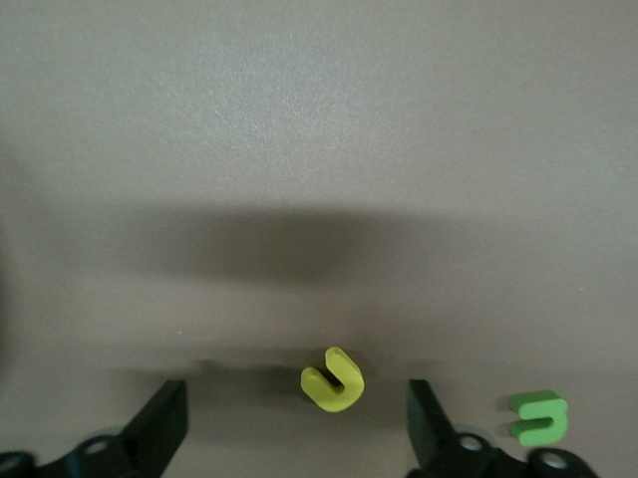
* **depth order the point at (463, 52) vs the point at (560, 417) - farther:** The point at (560, 417)
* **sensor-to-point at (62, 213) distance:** 6 in
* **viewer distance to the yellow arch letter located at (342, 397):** 7 in
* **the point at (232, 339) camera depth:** 7 in
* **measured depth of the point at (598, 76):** 6 in
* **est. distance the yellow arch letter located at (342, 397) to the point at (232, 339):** 2 in
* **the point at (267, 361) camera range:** 7 in
